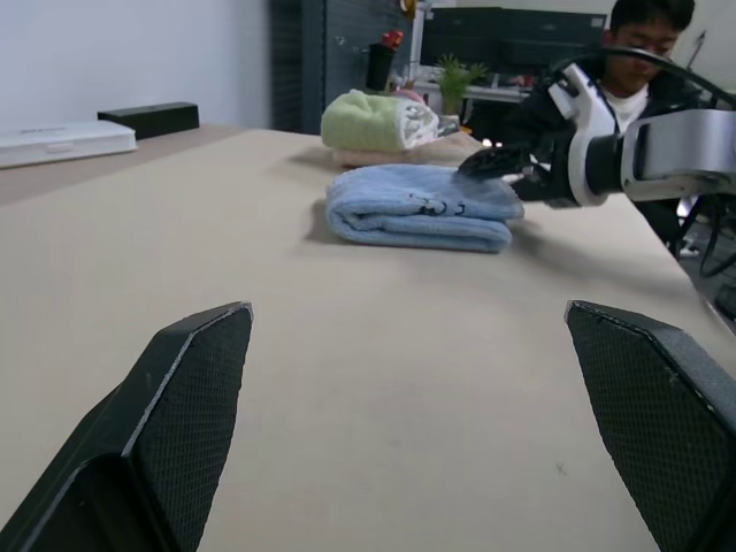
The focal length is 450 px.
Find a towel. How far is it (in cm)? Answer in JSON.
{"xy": [403, 206], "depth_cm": 37.9}
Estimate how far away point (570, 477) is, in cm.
17.5
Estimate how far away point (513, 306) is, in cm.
29.8
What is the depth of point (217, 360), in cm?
8.4
